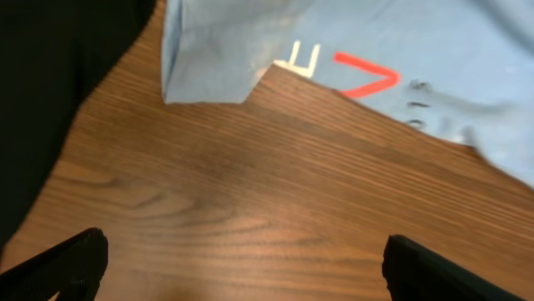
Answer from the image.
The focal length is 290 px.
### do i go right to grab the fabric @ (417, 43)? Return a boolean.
True

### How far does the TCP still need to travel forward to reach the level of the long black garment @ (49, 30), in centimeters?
13.6 cm

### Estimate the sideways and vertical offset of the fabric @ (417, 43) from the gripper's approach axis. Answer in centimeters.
12.7 cm to the right, 4.3 cm up

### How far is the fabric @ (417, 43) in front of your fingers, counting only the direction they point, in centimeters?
15.5 cm

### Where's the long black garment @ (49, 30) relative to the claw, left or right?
Left

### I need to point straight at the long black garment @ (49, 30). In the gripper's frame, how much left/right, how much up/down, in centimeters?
13.2 cm to the left, 5.4 cm up

